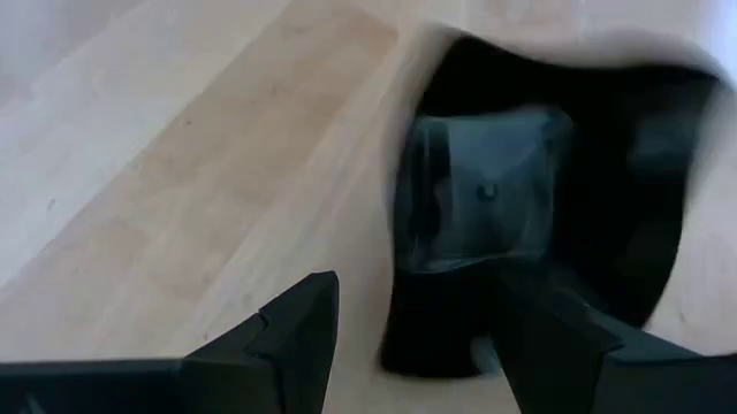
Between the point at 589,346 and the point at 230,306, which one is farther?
the point at 230,306

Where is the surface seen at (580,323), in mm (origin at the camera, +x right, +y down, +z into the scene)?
(38, 21, 67)

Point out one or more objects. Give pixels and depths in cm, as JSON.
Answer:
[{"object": "squared inner floor", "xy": [507, 185], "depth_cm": 13.4}]

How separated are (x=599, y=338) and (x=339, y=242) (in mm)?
86

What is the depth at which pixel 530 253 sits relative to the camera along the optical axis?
0.420 ft

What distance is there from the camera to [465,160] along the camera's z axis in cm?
13.6

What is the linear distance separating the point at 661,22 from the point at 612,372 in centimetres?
26.8

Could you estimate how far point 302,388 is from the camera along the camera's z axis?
7.1cm

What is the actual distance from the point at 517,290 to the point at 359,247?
0.198ft

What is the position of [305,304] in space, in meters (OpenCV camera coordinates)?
(-0.014, 0.020, 0.078)

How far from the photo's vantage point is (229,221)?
126 millimetres

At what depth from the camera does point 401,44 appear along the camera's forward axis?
0.579 ft

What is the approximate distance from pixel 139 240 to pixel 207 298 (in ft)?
0.096

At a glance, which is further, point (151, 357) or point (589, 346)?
point (151, 357)

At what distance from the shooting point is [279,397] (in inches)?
2.36

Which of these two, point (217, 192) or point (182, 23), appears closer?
point (217, 192)

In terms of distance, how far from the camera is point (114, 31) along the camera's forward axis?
0.484ft

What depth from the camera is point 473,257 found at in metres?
0.125
